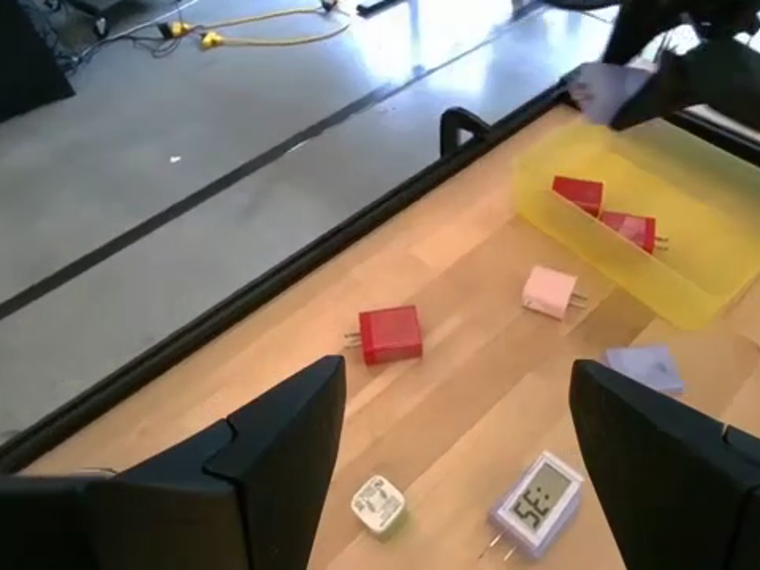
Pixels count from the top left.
* **the pink block depth estimate:** 498 mm
* **depth of the red plug at (x=581, y=190):** 535 mm
* **object width the pink block:** 43 mm
* **3D distance between the red plug at (x=581, y=190) and the pink block at (x=550, y=287):** 116 mm
